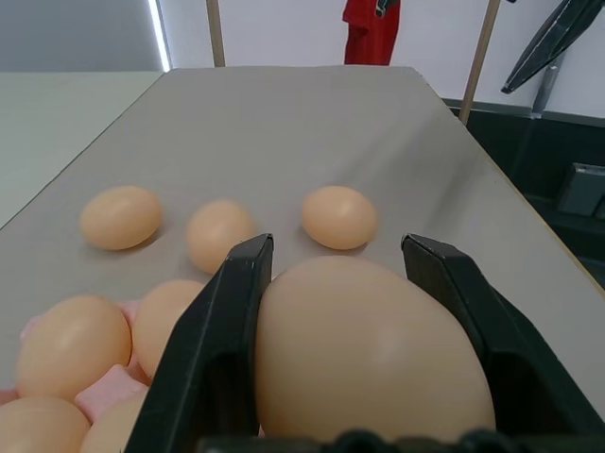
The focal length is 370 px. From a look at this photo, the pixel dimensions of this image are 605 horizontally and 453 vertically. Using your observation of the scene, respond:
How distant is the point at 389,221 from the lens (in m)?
0.252

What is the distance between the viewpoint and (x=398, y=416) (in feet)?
0.187

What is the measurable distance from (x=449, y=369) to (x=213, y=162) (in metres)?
0.291

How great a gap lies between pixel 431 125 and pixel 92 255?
1.110 feet

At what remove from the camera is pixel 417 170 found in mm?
310

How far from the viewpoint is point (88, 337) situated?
13.4 centimetres

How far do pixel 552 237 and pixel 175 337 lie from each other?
0.838ft

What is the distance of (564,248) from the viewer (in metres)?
0.230

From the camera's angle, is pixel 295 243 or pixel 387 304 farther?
pixel 295 243

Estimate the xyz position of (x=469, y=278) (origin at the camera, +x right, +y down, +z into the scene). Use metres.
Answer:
(0.033, 0.010, 0.073)

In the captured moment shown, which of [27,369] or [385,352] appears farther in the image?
[27,369]

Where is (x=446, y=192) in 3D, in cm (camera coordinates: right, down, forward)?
(11.0, -2.7, 28.1)

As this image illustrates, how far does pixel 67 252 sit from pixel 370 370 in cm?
22.8

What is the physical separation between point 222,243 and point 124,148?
214 millimetres

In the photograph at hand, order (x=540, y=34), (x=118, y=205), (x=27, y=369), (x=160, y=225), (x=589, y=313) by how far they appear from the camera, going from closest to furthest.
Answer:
(x=27, y=369) < (x=540, y=34) < (x=589, y=313) < (x=118, y=205) < (x=160, y=225)

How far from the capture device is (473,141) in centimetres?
36.1

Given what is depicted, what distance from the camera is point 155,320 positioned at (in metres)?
0.137

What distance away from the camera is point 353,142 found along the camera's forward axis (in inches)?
14.01

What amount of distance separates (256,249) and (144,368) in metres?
0.079

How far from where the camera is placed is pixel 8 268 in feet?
0.706

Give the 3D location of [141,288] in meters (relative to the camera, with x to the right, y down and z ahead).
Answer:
(-0.088, 0.033, 0.202)

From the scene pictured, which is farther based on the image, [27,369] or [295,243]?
[295,243]

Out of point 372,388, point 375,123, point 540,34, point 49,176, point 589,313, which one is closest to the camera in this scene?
point 372,388
